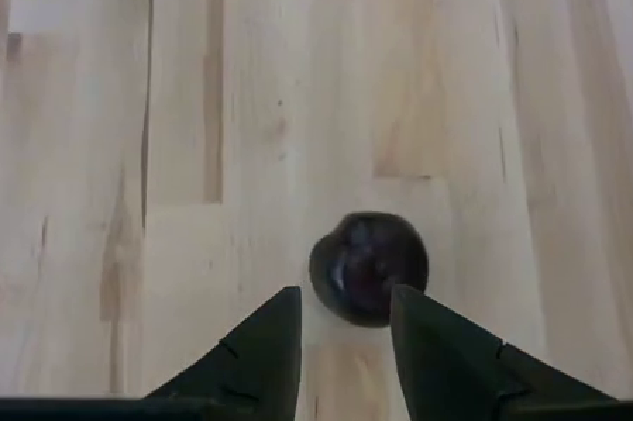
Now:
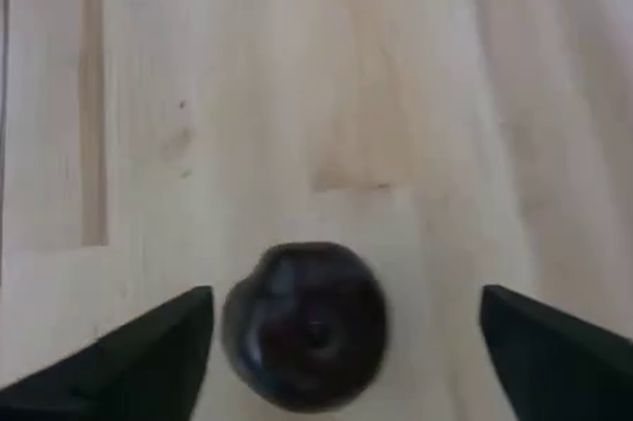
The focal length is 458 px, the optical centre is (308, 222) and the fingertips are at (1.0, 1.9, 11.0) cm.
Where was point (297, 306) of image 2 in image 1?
[369, 252]
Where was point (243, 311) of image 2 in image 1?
[330, 254]
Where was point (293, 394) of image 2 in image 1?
[363, 312]
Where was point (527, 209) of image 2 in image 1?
[534, 203]
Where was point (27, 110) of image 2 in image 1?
[165, 96]
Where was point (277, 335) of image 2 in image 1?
[353, 271]
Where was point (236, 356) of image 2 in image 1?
[324, 284]
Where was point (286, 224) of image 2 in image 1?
[353, 201]
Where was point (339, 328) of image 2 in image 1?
[396, 269]
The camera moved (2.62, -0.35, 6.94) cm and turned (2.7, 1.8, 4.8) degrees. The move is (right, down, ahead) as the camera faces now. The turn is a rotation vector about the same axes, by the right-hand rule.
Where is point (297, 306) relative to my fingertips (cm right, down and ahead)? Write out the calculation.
Same point in image 1: (369, 252)
Lens distortion: small
Without the rotation = (369, 252) rotated by (-2.7, -1.8, -4.8) degrees = (358, 269)
Parallax in x = 358 - 297 = 61 px
Pixels from centre = 358 - 308 = 50 px
Depth = (focal length * move right - pixels from centre * move ahead) / parallax = (458 * 2.62 - 50 * 6.94) / 61 = (1199.96 - 347) / 61 = 852.96 / 61 = 14.0 cm
Right of the camera = (x - centre x) * depth / focal length = (297 - 308) * 14.0 / 458 = -0.3 cm
Down from the camera = (y - centre y) * depth / focal length = (306 - 222) * 14.0 / 458 = 2.6 cm
Offset = (right, down, depth) - fingertips = (-0.3, 2.6, 14.0) - (1.0, 1.9, 11.0) = (-1.3, 0.7, 3.0) cm
Between the fingers? no
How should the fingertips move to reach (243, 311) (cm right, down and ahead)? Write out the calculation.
Same point in image 1: (330, 254)
Lens distortion: small
Without the rotation = (330, 254) rotated by (-2.7, -1.8, -4.8) degrees = (319, 274)
Parallax in x = 319 - 243 = 76 px
Pixels from centre = 319 - 308 = 11 px
Depth = (focal length * move right - pixels from centre * move ahead) / parallax = (458 * 2.62 - 11 * 6.94) / 76 = (1199.96 - 76.34) / 76 = 1123.62 / 76 = 14.8 cm
Right of the camera = (x - centre x) * depth / focal length = (243 - 308) * 14.8 / 458 = -2.1 cm
Down from the camera = (y - centre y) * depth / focal length = (311 - 222) * 14.8 / 458 = 2.9 cm
Offset = (right, down, depth) - fingertips = (-2.1, 2.9, 14.8) - (1.0, 1.9, 11.0) = (-3.1, 1.0, 3.8) cm
Between the fingers? no
